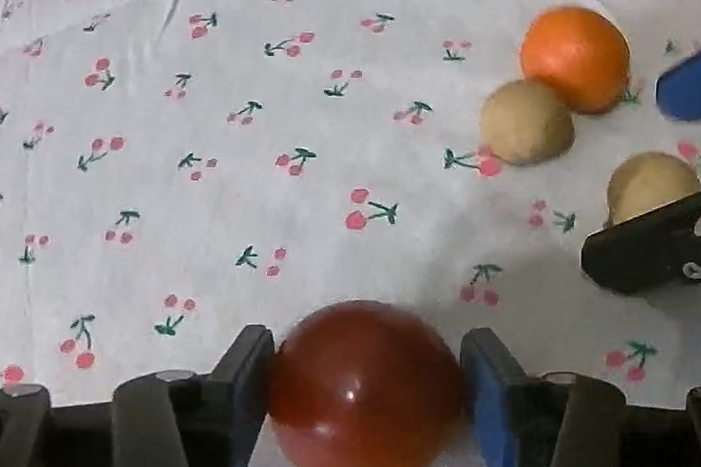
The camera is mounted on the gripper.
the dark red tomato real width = 1.6 inches.
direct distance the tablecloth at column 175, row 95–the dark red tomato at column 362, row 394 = 6.0 inches.
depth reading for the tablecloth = 9.6 inches.
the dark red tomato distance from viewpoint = 5.0 inches.
